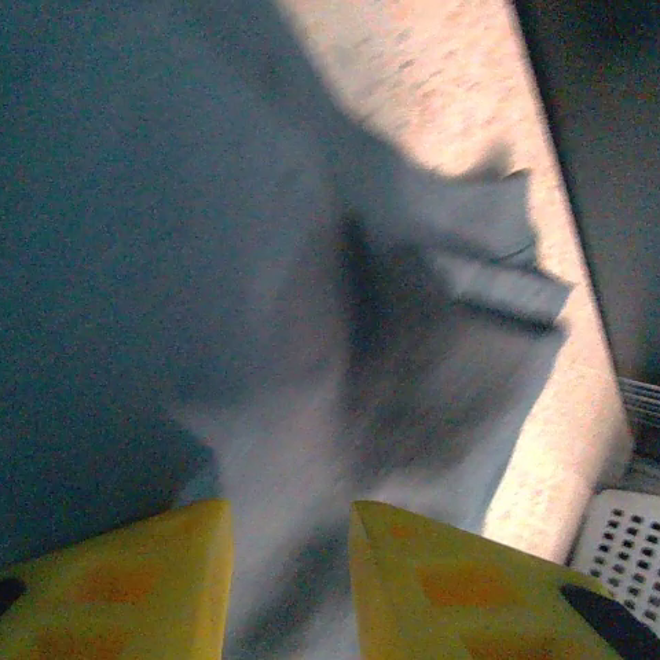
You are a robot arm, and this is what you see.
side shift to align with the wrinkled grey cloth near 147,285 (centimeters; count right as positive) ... -2.4
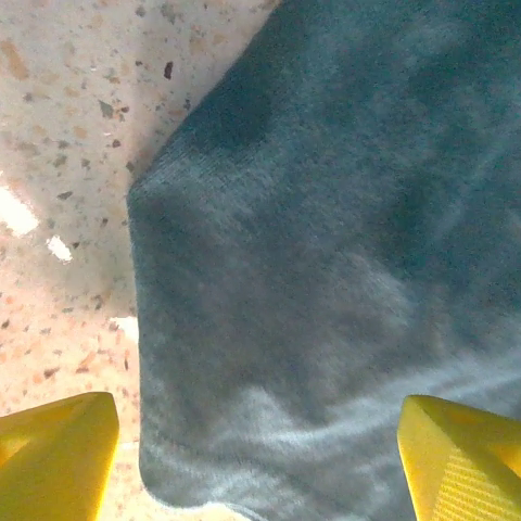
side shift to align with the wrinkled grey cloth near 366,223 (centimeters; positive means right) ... 2.7
